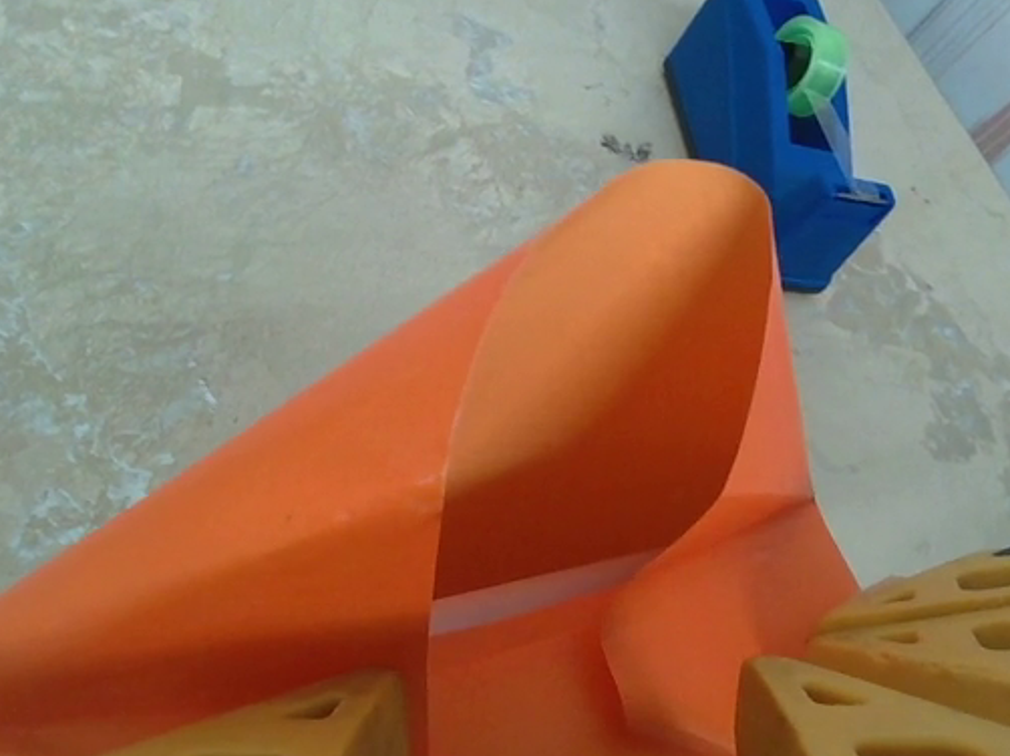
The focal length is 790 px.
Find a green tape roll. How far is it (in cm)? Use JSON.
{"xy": [805, 33], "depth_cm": 37.6}
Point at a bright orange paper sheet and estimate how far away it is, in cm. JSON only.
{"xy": [588, 407], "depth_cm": 9.5}
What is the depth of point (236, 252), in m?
0.284
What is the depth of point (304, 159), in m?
0.315
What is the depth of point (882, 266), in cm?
44.9
